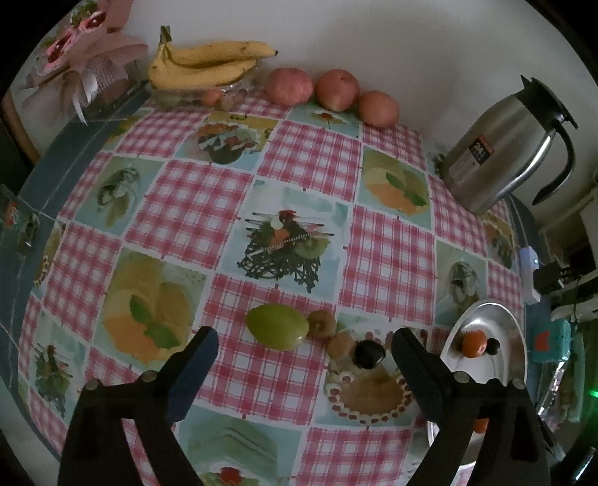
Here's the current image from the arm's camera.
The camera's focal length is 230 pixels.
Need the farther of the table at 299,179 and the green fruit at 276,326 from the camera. the table
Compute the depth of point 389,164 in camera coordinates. 299 mm
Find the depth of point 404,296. 235 mm
